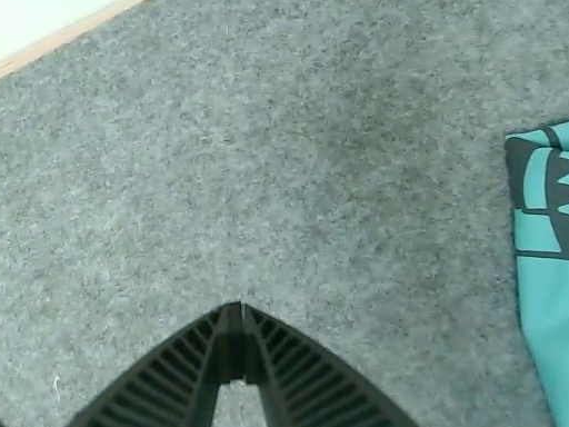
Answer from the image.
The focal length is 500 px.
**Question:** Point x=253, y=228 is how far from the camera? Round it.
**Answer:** 11 inches

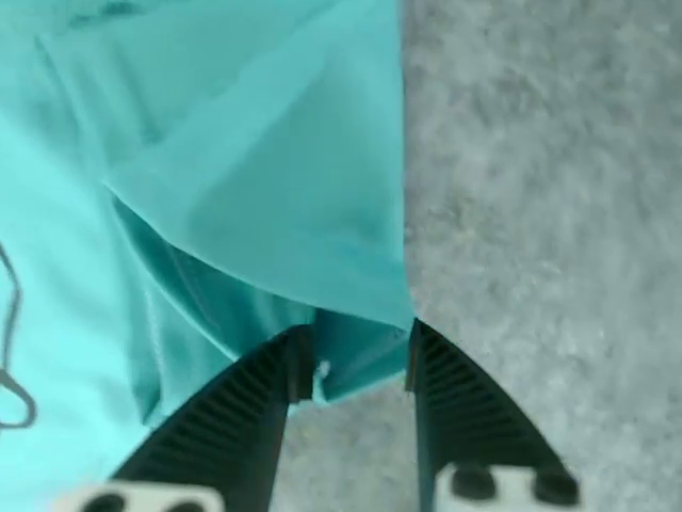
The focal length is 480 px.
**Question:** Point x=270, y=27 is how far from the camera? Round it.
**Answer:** 5 inches

